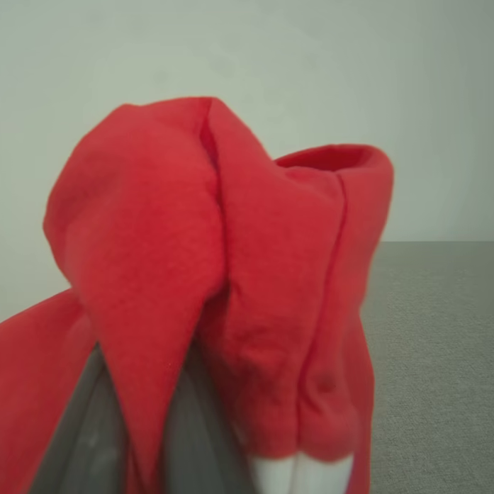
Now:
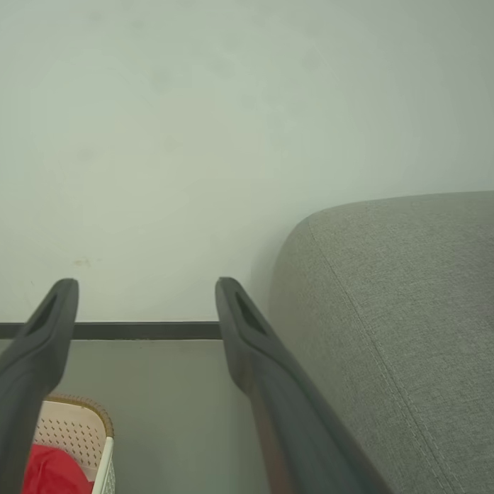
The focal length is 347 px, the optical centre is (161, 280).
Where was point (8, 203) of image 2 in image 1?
out of view
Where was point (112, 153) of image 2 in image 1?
[20, 195]
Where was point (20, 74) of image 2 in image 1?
out of view
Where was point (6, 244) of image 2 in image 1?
out of view
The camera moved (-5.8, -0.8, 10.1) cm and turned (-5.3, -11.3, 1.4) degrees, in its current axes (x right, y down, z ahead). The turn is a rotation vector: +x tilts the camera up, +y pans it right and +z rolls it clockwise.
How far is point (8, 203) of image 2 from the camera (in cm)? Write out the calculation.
Match in image 1: out of view, so can't triangulate
Depth by eye ~ 65.3 cm
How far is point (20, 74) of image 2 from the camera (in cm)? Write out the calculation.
Match in image 1: out of view, so can't triangulate
Depth by eye ~ 52.5 cm
